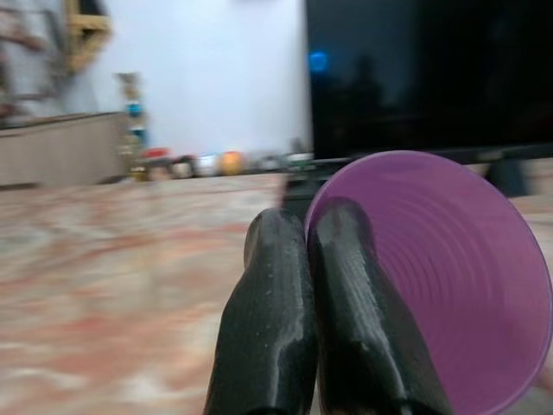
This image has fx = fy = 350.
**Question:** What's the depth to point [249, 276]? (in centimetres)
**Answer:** ~7.1 cm

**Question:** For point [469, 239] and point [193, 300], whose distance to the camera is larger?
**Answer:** Point [193, 300]

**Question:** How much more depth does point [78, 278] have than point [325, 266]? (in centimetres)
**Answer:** ~38.7 cm

